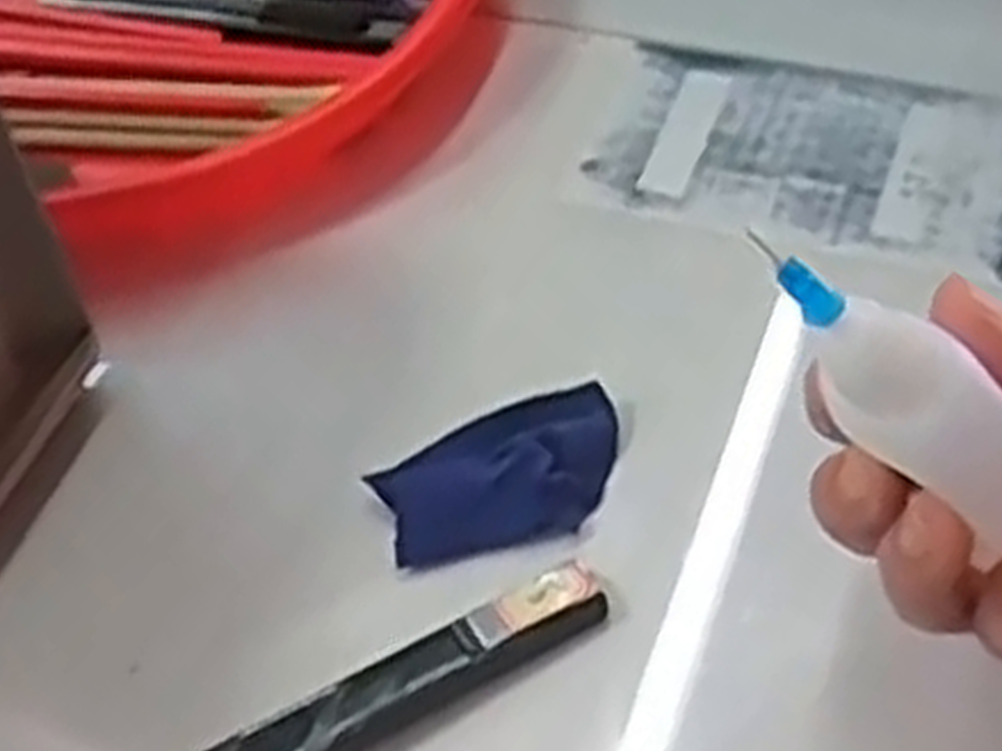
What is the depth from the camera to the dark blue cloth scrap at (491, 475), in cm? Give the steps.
Opposite edges: (375, 496), (617, 417)
True size parallel to the image plane ≈ 6.3 cm
Apparent size = sqrt((617 - 375)^2 + (496 - 417)^2) = 255 px
Focal length ≈ 1560 px
Depth = focal length * true size / apparent size = 1560 * 6.3 / 255 = 38.5 cm
